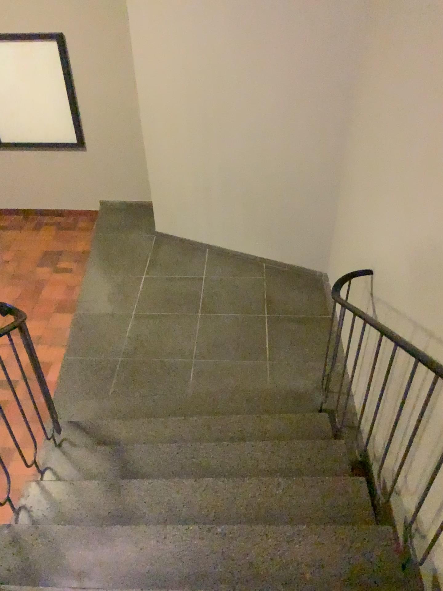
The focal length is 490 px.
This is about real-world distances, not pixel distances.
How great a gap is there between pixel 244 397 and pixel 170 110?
257cm

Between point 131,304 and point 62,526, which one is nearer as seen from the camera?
point 62,526

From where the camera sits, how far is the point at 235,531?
198 centimetres

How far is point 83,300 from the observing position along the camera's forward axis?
14.7 feet

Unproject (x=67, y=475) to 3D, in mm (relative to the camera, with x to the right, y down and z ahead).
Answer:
(-766, 929, 2443)

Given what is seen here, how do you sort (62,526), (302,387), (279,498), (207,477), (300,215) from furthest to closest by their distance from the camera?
(300,215) > (302,387) > (207,477) > (279,498) > (62,526)

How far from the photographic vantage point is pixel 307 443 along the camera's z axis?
2.77m

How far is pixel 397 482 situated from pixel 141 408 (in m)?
1.69

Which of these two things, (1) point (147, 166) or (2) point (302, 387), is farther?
(1) point (147, 166)

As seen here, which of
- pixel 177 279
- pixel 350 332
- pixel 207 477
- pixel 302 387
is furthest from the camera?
pixel 177 279

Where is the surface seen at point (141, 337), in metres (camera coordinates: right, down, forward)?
(-0.66, 0.40, 4.07)

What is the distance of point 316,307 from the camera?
14.2 feet

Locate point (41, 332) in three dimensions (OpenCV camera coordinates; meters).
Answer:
(-1.57, 0.38, 4.30)

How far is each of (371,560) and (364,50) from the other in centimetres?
289

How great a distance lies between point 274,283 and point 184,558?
300cm

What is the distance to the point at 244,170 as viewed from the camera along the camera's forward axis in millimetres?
4348

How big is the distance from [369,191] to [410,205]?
776 mm

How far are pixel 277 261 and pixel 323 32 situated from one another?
6.71 ft

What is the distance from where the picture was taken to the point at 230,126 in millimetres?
4176

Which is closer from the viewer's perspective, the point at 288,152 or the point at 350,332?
the point at 350,332

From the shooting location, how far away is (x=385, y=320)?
2.61 m

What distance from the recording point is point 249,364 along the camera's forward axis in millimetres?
3783

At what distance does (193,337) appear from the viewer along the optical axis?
4.07m
